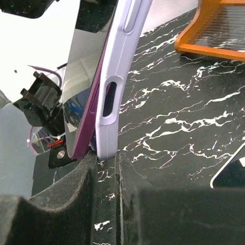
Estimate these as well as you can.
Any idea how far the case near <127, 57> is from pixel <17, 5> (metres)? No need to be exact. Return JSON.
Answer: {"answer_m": 0.22}
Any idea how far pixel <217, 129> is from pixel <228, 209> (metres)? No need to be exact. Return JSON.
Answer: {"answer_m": 0.39}
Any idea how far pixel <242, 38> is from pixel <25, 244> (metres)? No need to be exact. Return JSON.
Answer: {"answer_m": 0.55}
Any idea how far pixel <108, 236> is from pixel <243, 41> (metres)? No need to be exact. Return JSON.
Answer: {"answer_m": 0.44}
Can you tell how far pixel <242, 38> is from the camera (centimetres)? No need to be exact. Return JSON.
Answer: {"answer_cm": 49}
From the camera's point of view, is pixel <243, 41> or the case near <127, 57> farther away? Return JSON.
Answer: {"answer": "pixel <243, 41>"}
